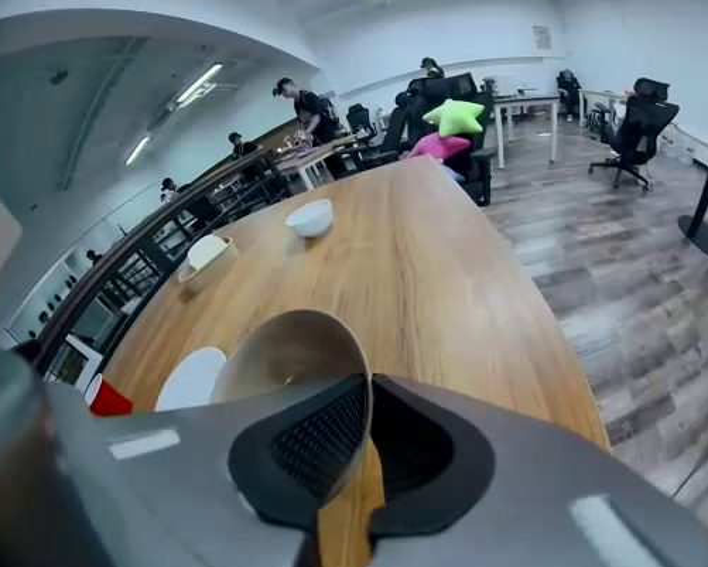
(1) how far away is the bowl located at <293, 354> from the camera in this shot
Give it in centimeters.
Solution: Its depth is about 13.8 centimetres.
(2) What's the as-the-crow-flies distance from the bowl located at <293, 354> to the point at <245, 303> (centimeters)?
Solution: Around 25.6 centimetres.
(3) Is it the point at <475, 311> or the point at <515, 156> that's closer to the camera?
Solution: The closer one is the point at <475, 311>.
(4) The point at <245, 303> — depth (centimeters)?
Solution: Roughly 34.8 centimetres from the viewpoint.
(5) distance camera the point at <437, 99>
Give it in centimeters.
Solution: Approximately 106.3 centimetres.
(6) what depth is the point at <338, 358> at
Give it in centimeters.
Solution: Depth: 12.6 centimetres.
